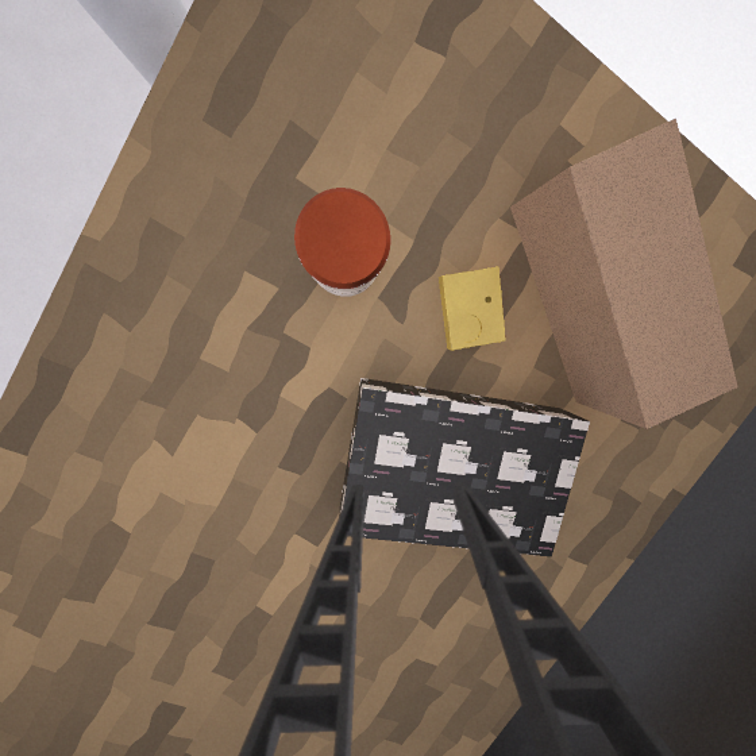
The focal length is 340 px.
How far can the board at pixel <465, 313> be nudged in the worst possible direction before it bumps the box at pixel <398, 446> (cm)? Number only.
4.9
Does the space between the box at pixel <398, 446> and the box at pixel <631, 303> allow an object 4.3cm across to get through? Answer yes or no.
No.
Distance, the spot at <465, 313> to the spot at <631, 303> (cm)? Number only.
14.5
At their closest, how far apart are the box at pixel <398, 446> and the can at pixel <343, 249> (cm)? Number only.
9.2
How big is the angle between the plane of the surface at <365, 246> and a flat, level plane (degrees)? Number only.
0
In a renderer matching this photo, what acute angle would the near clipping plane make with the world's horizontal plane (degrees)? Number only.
11
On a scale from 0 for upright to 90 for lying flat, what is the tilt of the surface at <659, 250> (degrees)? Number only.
90
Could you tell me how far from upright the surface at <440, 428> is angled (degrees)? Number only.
90
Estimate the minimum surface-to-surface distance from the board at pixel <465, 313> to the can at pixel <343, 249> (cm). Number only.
6.7
